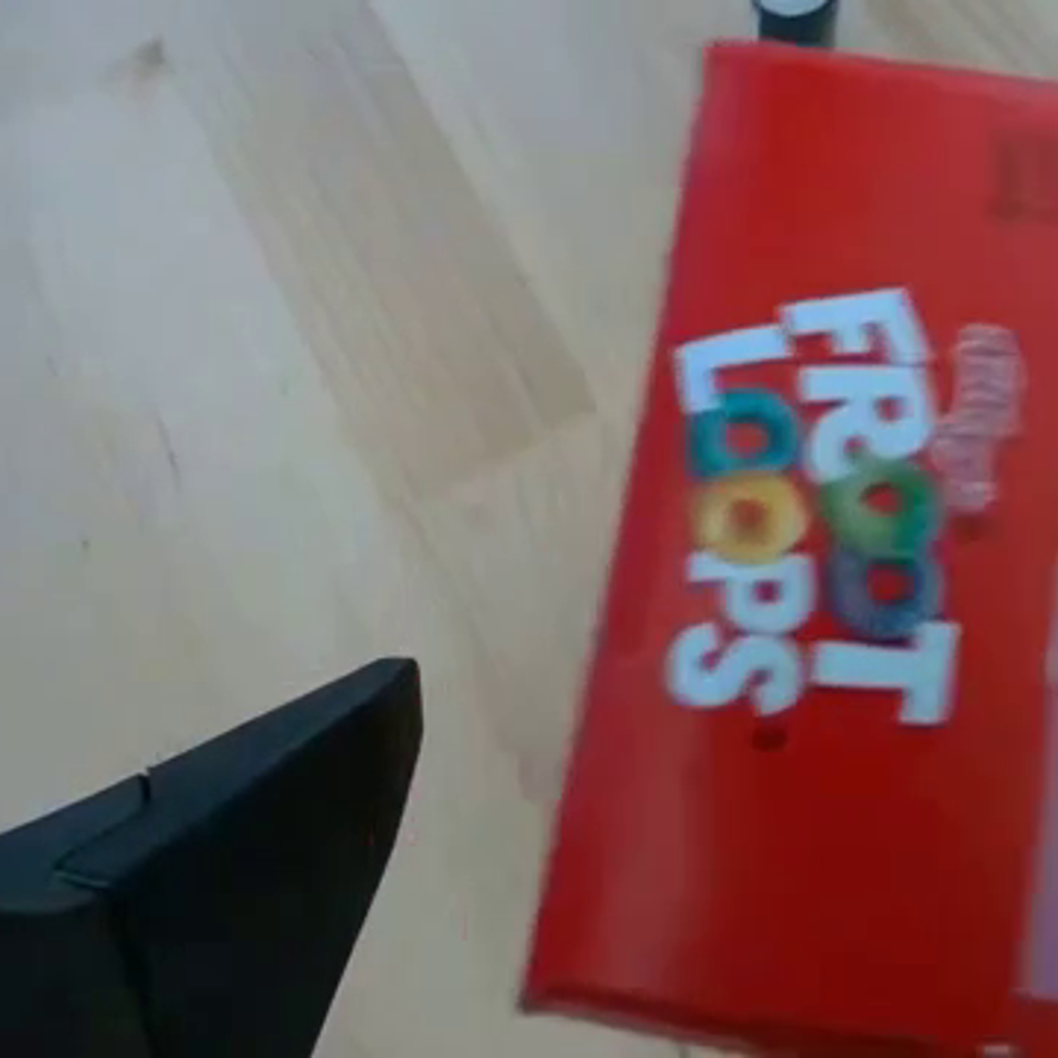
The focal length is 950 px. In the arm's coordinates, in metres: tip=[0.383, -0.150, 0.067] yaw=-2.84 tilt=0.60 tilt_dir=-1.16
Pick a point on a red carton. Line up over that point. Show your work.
Red carton: pixel (909, 559)
Spot straight below the gripper: (752, 703)
Gap right in the picture ≈ 0.010 m
Gap up in the picture ≈ 0.005 m
Picture right, in the arm's axes = (cos(yaw), sin(yaw)) = (cos(-2.84), sin(-2.84)) = (-0.955, -0.297)
Picture up, in the arm's axes = (-sin(yaw), cos(yaw)) = (0.297, -0.955)
Move = gap right · picture right + gap up · picture up = 0.010 · (-0.955, -0.297) + 0.005 · (0.297, -0.955) = (-0.008, -0.008) m
Goal = tip + move = (0.383, -0.150) + (-0.008, -0.008) = (0.375, -0.158) m
Length of the move = √((-0.008)² + (-0.008)²) = 0.011 m
Lined up already (within 0.02 m)? 0.011 < 0.02, so yes
